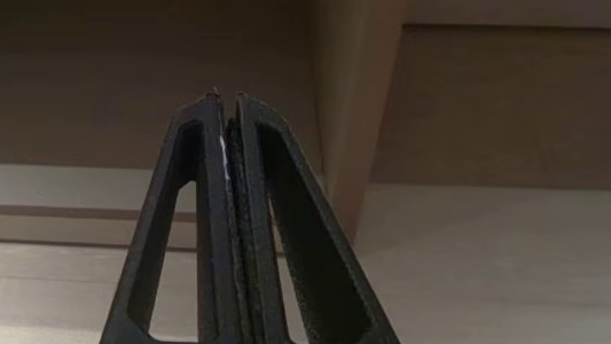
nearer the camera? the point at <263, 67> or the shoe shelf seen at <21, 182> the shoe shelf seen at <21, 182>
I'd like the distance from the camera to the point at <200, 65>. 1.109 m
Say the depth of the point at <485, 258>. 1.011 m
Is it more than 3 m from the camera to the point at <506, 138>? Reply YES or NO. NO
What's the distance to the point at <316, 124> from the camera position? 1.041 m
